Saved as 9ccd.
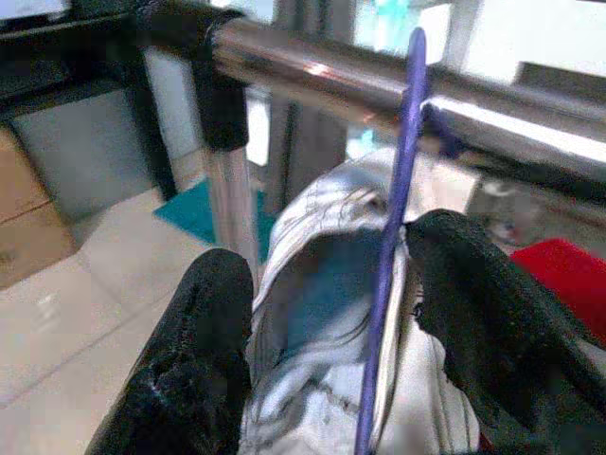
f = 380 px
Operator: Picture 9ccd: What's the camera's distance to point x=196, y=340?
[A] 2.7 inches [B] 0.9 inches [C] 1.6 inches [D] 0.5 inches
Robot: [A]
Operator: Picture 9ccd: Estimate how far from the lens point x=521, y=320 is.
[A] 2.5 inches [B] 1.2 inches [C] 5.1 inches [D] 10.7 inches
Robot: [A]
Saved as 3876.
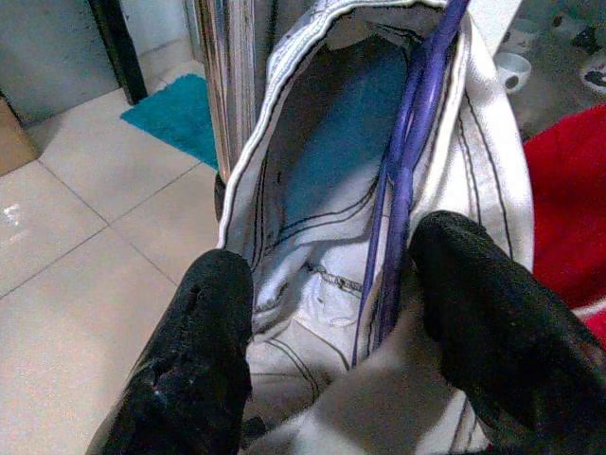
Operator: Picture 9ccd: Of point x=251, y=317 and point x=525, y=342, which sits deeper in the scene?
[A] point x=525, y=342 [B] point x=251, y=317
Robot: [B]
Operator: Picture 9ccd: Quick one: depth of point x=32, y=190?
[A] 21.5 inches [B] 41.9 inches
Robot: [B]
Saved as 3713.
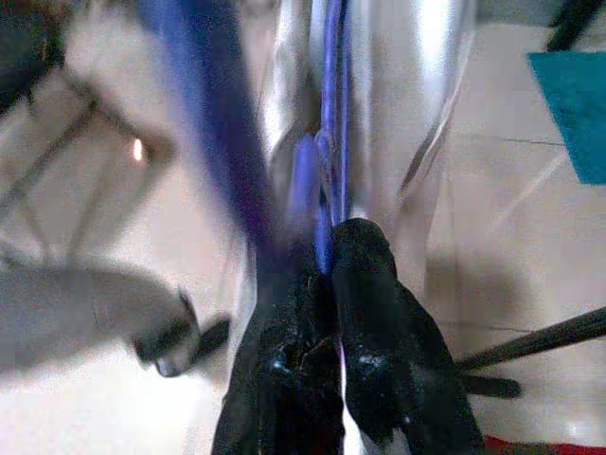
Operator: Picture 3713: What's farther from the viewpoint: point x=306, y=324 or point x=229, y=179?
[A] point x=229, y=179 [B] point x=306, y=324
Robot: [A]
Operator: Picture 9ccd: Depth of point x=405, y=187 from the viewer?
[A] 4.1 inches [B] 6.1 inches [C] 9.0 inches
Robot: [A]
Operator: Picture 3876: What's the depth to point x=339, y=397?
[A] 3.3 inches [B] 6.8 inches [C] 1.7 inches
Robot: [A]
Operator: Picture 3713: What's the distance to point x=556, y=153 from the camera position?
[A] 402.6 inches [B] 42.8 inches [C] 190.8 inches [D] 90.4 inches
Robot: [B]
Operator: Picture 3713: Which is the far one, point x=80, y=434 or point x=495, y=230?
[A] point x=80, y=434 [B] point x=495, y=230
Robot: [B]
